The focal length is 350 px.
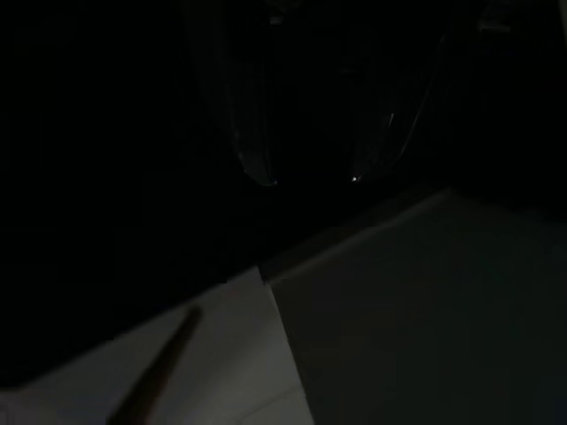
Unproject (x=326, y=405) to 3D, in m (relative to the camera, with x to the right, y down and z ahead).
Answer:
(0.043, 0.194, 0.361)

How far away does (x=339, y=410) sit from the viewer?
0.349 meters

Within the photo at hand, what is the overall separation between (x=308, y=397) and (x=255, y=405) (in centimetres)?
49.7

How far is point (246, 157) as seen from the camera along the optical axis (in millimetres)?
83

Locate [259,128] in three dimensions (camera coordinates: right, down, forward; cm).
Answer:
(-0.5, -1.9, 7.5)

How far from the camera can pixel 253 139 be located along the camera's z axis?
0.078 m

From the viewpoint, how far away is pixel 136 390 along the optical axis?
0.481 m

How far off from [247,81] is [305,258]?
2.107ft

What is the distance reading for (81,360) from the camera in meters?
0.757

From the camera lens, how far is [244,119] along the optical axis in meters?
0.074

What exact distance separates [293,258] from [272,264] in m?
0.049

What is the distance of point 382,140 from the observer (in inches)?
3.31

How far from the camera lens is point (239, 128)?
0.250 feet

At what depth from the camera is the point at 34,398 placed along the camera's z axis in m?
0.767

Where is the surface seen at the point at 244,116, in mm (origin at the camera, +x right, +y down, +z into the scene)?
(-8, -21, 73)

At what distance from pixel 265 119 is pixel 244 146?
10 millimetres

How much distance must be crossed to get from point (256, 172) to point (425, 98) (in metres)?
0.042
